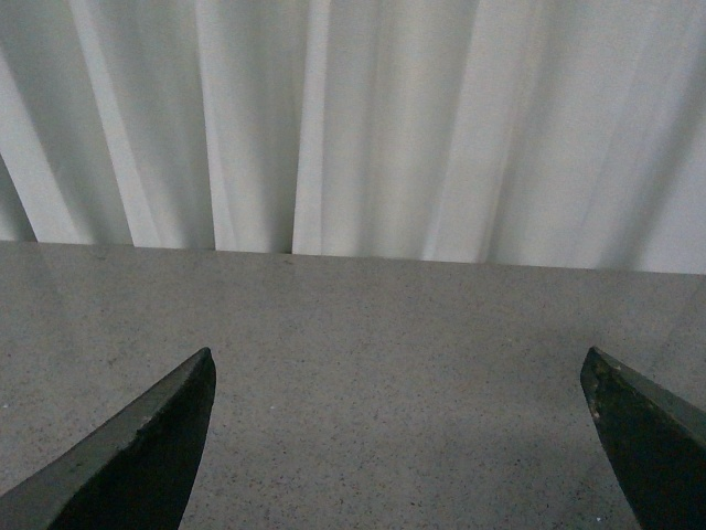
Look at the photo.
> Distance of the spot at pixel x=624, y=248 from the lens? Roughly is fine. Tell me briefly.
From where the picture was taken, the spot at pixel x=624, y=248 is about 0.67 m away.
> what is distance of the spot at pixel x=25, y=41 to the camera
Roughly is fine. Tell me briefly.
The distance from the camera to the spot at pixel x=25, y=41 is 0.55 m.
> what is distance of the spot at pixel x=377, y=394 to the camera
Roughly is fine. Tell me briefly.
Looking through the camera, the spot at pixel x=377, y=394 is about 0.45 m away.
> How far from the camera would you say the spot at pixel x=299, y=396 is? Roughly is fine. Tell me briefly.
The range from the camera to the spot at pixel x=299, y=396 is 0.44 m.
